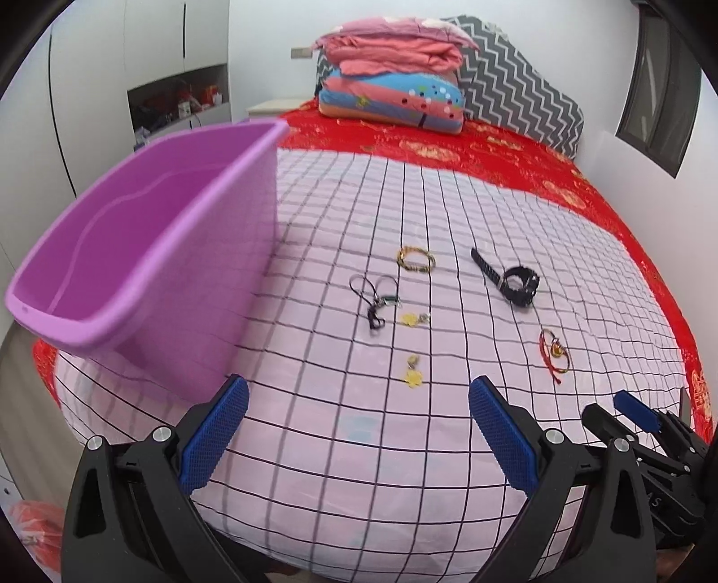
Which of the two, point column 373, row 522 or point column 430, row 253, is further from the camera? Point column 430, row 253
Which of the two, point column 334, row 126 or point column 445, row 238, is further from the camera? Point column 334, row 126
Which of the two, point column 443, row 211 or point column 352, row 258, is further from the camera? Point column 443, row 211
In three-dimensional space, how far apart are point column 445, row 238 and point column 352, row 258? About 186 millimetres
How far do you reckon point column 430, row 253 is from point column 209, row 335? About 352 millimetres
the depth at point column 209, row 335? About 222 millimetres
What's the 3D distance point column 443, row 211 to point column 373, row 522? About 547 millimetres
